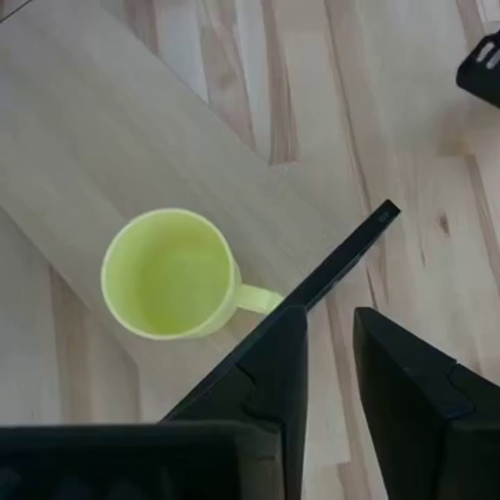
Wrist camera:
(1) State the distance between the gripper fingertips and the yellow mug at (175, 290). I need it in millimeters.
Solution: 285 mm.
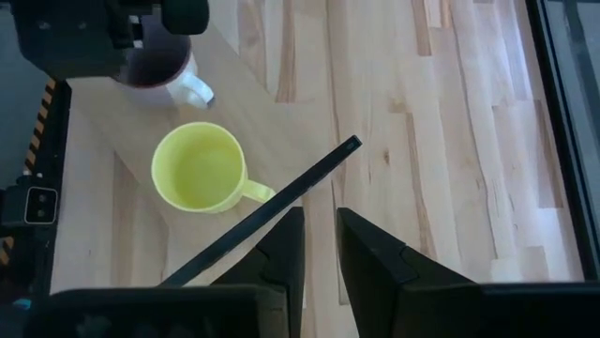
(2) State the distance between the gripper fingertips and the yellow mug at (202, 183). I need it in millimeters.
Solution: 282 mm.
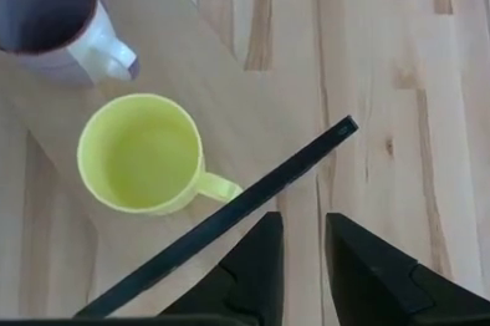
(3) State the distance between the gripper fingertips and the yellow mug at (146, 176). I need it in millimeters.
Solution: 284 mm.
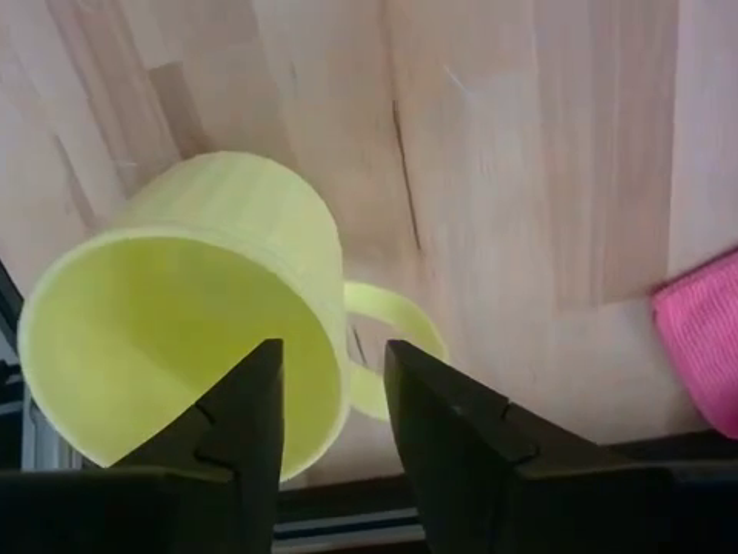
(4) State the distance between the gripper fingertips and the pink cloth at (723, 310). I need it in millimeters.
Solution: 187 mm.
